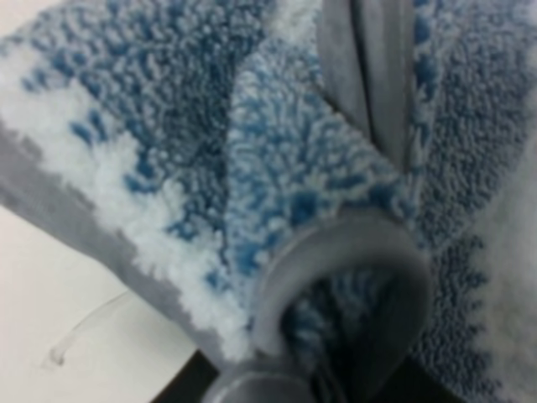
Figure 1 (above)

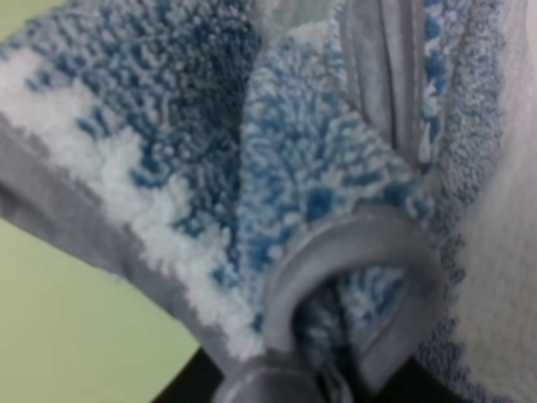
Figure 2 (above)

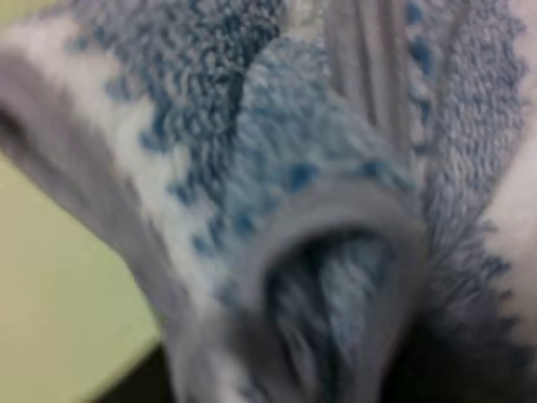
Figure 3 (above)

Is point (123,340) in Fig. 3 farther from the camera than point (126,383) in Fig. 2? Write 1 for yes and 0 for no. 0
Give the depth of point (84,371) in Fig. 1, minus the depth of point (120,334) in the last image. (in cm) -3 cm.
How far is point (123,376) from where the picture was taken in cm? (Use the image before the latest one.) 25 cm.
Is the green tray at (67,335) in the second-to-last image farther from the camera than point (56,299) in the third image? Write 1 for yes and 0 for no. 1
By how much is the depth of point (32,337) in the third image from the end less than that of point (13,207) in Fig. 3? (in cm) 4 cm.
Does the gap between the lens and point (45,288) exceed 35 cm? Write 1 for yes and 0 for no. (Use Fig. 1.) 0
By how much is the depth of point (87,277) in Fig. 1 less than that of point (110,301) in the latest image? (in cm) 3 cm.
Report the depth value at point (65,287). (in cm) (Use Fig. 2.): 25 cm.
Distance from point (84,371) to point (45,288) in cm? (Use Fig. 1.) 3 cm.
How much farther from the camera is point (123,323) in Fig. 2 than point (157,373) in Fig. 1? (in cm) 8 cm.
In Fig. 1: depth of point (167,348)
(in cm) 17 cm.
